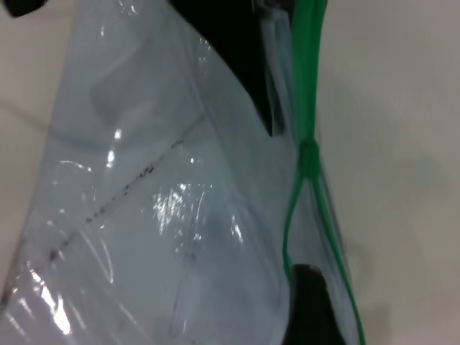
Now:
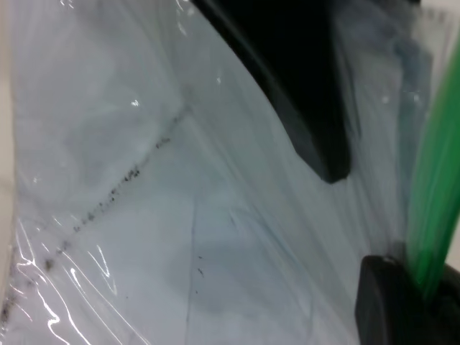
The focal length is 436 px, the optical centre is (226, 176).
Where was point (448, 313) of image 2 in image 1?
on the gripper
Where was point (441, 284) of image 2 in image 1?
on the gripper
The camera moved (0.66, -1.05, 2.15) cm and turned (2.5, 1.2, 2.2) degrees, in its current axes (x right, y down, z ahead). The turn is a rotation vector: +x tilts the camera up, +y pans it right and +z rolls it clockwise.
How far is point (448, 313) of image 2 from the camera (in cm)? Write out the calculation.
Same point in image 1: it moves with the camera, so can't triangulate
Depth ≈ 9.9 cm
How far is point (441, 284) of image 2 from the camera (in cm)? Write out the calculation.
Same point in image 1: it moves with the camera, so can't triangulate
Depth ≈ 10.9 cm
